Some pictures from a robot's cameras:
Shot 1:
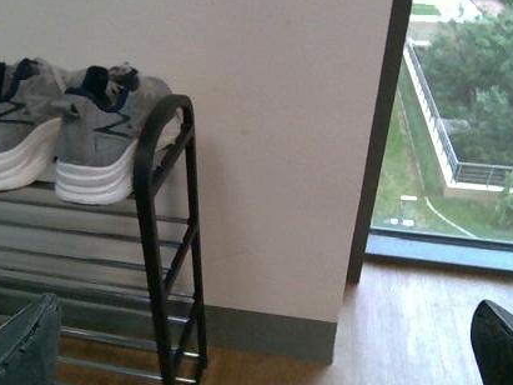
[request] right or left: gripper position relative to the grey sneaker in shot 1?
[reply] Right
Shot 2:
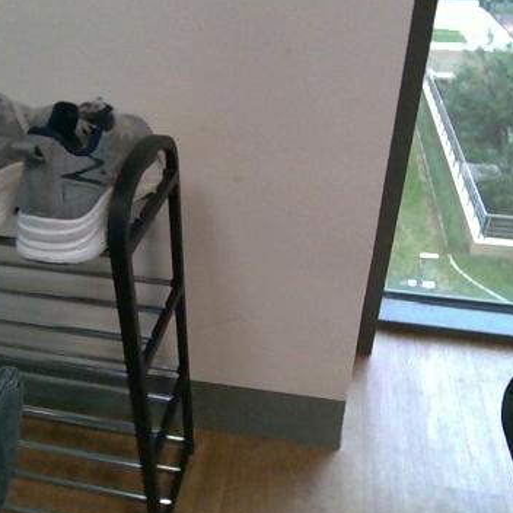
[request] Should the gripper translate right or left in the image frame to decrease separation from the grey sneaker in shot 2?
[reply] Left
